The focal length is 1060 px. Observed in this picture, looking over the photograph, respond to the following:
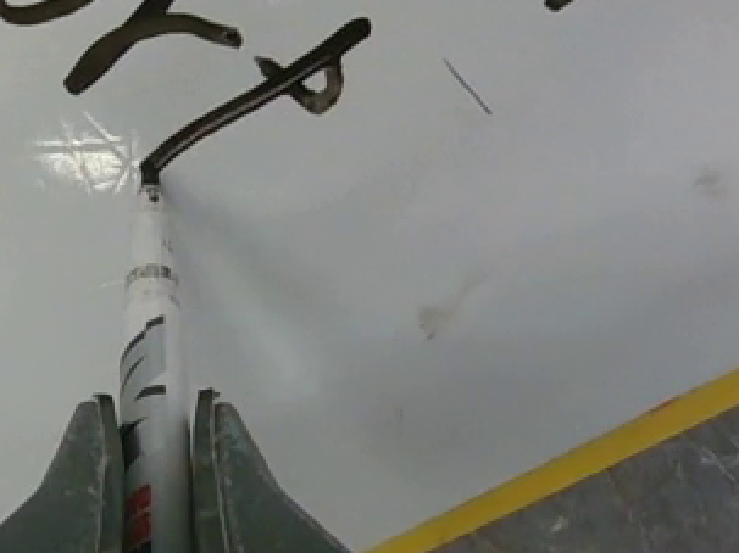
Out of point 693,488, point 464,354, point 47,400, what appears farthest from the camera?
point 693,488

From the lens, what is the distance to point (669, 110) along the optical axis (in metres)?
0.164

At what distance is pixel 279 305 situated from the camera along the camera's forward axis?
0.630 ft

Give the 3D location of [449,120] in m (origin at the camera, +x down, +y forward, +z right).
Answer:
(-0.024, 0.170, 0.012)

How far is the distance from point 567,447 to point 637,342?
2.5 cm

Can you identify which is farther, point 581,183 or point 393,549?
point 393,549

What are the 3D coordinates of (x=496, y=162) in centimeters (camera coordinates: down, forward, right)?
(-1.8, 17.2, 1.9)

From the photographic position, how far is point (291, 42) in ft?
0.548

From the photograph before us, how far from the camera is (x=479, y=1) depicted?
6.29 inches

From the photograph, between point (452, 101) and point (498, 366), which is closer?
point (452, 101)

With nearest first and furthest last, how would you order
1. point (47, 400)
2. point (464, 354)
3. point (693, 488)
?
point (464, 354), point (47, 400), point (693, 488)

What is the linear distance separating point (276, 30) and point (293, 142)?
0.75 inches

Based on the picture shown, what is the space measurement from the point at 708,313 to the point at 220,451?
95 mm

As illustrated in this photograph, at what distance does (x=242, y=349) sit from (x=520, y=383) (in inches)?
1.99

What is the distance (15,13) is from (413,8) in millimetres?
66

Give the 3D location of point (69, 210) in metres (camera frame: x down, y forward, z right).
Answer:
(-0.012, 0.189, -0.055)

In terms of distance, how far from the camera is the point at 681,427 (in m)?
0.191

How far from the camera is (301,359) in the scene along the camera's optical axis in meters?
0.197

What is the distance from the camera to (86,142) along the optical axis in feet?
0.596

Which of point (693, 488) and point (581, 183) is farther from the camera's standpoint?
point (693, 488)

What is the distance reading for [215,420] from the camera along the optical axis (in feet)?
0.416

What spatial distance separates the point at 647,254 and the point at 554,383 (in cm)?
2.9

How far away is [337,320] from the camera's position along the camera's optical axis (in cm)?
19.2
